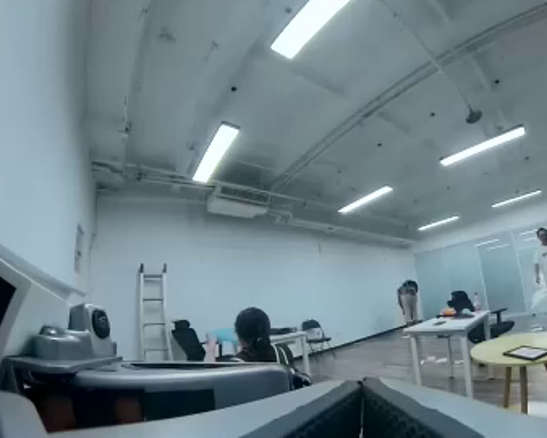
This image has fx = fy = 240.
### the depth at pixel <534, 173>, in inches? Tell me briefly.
Pixel <534, 173> is at a depth of 150.0 in.

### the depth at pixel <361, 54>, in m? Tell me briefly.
From the viewpoint of this photo, pixel <361, 54> is 2.241 m away.

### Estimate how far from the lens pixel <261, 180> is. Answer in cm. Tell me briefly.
In camera coordinates, pixel <261, 180> has a depth of 474.9 cm.

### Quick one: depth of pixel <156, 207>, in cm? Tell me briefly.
The range from the camera to pixel <156, 207> is 435.7 cm.

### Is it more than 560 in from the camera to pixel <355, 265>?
No.

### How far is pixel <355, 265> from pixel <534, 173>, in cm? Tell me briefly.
Measured in 3D, the distance from pixel <355, 265> to pixel <534, 173> is 536.9 cm.

